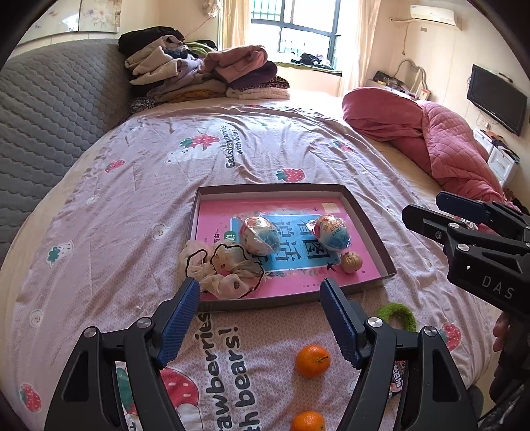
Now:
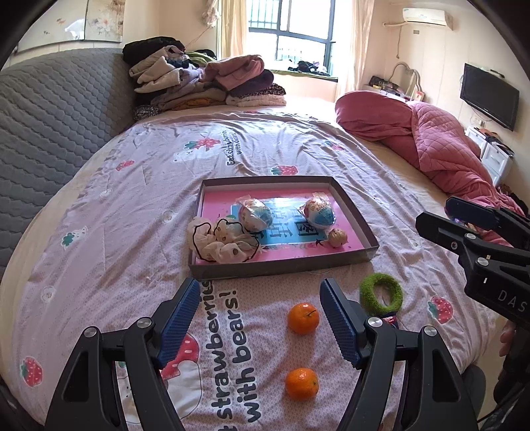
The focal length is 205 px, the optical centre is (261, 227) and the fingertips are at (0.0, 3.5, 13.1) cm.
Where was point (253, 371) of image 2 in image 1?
[258, 415]
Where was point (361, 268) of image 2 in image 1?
[374, 295]
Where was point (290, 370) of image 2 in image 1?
[296, 412]
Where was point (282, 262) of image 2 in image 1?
[289, 297]
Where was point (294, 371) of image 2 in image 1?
[300, 415]
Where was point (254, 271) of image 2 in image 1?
[257, 305]
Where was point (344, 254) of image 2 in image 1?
[359, 284]
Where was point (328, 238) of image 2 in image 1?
[340, 262]
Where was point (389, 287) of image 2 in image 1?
[403, 318]
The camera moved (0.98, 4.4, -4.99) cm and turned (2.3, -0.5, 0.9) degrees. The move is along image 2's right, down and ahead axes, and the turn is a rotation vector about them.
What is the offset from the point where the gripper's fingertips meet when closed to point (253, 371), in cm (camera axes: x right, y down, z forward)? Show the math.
Match in image 1: (258, 415)
Lens distortion: too large to triangulate
Estimated depth: about 19.5 cm
Right of the camera: about -0.9 cm
Down from the camera: about 16.7 cm
From the fingertips = (right, down, depth) - fingertips = (-0.9, 16.7, 19.5) - (0.0, 3.5, 13.1) = (-0.9, 13.2, 6.4) cm
Would the fingertips close on that exact spot? no
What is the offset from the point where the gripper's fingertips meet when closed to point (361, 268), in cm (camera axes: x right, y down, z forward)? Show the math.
Match in image 1: (374, 295)
Lens distortion: too large to triangulate
Estimated depth: about 31.0 cm
Right of the camera: about 16.6 cm
Down from the camera: about 6.8 cm
From the fingertips = (right, down, depth) - fingertips = (16.6, 6.8, 31.0) - (0.0, 3.5, 13.1) = (16.6, 3.3, 17.9) cm
Would the fingertips close on that exact spot? no
